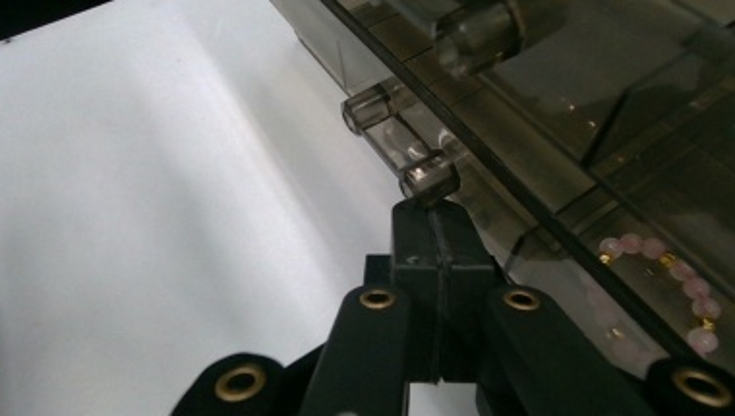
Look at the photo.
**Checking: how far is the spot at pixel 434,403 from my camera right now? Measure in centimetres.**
11.7

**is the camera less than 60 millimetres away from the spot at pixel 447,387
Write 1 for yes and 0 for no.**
0

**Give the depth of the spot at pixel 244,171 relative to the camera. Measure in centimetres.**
17.2

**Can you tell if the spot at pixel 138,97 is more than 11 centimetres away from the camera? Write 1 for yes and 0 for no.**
1

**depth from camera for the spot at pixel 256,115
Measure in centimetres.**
18.7

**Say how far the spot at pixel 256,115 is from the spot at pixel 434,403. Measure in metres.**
0.136

